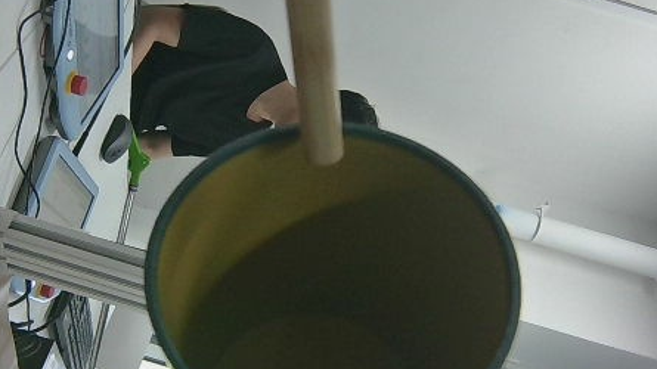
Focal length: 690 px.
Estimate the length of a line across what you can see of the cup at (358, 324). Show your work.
Actual size ~ 7.6 cm
Endpoints: (157, 334), (516, 317)
Size in pixels = sqrt((516 - 157)**2 + (334 - 317)**2) = 359 px
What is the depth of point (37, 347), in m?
1.14
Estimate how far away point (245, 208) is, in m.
0.18
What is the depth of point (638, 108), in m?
2.64
